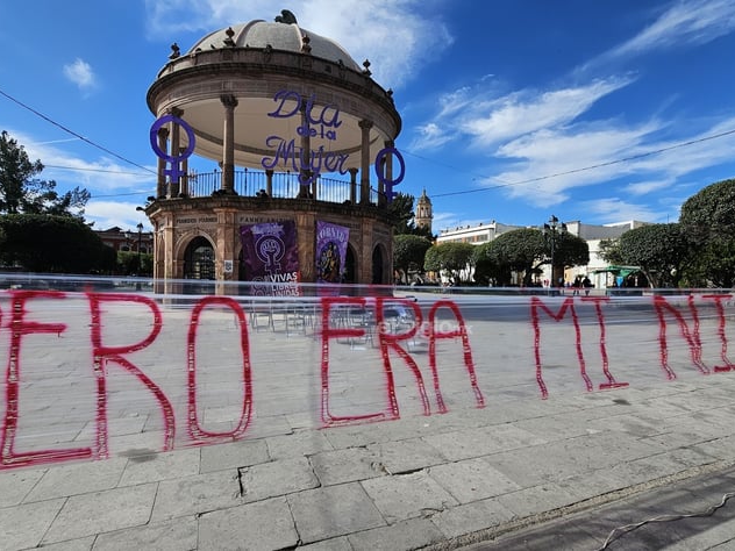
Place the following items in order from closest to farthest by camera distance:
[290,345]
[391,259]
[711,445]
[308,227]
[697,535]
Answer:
[697,535]
[711,445]
[290,345]
[308,227]
[391,259]

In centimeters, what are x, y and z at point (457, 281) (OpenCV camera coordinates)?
(1052, 73, 4682)

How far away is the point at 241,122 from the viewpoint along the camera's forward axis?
18.0 m

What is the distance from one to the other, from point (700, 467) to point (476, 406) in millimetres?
2181

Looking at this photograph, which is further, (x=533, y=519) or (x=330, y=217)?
(x=330, y=217)

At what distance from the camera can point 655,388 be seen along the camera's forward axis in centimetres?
592

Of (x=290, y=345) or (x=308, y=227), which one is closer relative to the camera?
(x=290, y=345)

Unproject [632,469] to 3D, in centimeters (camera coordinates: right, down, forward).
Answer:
(228, 167, 344)

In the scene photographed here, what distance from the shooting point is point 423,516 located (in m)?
2.71

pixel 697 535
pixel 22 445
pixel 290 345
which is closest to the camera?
pixel 697 535

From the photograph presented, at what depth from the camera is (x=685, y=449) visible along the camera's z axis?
3.88 m

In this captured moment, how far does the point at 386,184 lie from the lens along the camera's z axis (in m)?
17.3

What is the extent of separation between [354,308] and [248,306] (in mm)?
1260

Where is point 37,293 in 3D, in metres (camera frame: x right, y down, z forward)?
(-2.68, 0.15, 3.33)

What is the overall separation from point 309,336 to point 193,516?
4.08 metres

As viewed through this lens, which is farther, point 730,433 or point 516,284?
point 516,284

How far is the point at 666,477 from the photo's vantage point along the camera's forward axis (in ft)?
10.9

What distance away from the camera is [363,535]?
2.51m

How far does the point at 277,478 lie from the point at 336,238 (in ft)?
41.2

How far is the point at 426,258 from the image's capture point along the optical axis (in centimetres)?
4801

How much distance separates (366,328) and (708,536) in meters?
3.60

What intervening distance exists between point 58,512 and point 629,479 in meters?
4.20

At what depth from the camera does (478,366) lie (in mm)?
5883
